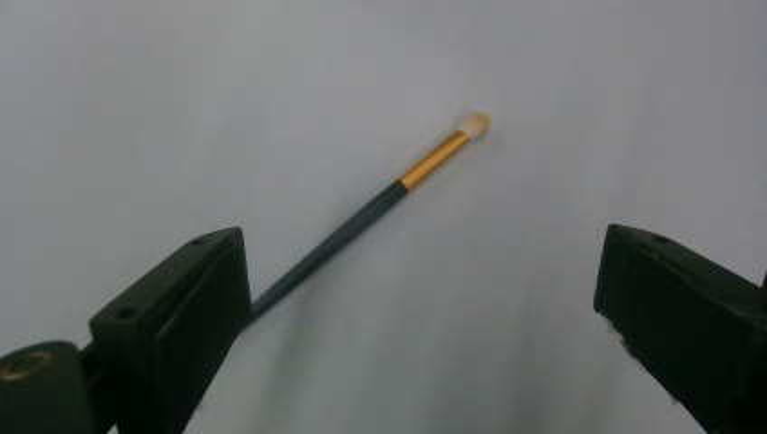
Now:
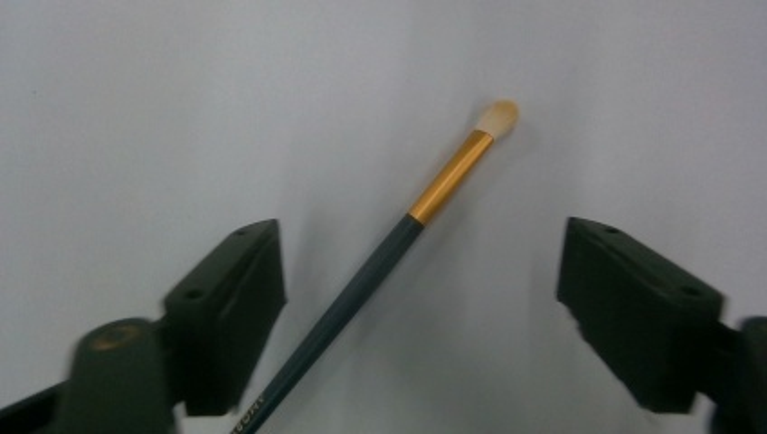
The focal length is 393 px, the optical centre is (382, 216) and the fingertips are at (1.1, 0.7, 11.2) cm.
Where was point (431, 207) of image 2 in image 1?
[416, 177]
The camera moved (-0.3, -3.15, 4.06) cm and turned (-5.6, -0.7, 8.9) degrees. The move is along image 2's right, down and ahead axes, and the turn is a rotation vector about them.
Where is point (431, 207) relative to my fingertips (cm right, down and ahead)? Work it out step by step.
Match in image 1: (416, 177)
Lens distortion: small
Corrected for the turn = (416, 177) rotated by (5.6, 0.7, -8.9) degrees = (412, 133)
Disparity in y = 133 - 207 = -74 px
Pixels from centre = 133 - 216 = -83 px
Depth = (focal length * move down - pixels from centre * move ahead) / disparity = (393 * (-3.15) - (-83) * 4.06) / (-74) = (-1237.95 - (-336.98)) / (-74) = -900.97 / (-74) = 12.2 cm
Right of the camera = (x - centre x) * depth / focal length = (431 - 382) * 12.2 / 393 = 1.5 cm
Down from the camera = (y - centre y) * depth / focal length = (207 - 216) * 12.2 / 393 = -0.3 cm
Offset = (right, down, depth) - fingertips = (1.5, -0.3, 12.2) - (1.1, 0.7, 11.2) = (0.4, -1.0, 1.0) cm
Between the fingers? maybe
